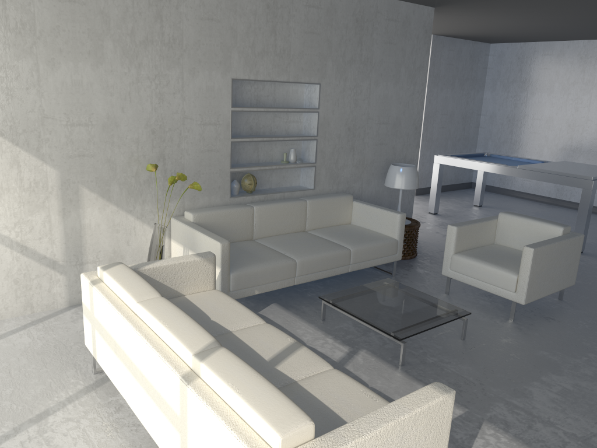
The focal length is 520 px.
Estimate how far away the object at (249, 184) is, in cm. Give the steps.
Edges: (248, 173), (248, 193)
Actual size ≈ 18.1 cm
Size in the image = 193 - 173 = 20 px
Depth = focal length · actual size / size in the image = 520 · 18.1 / 20 = 470.6 cm
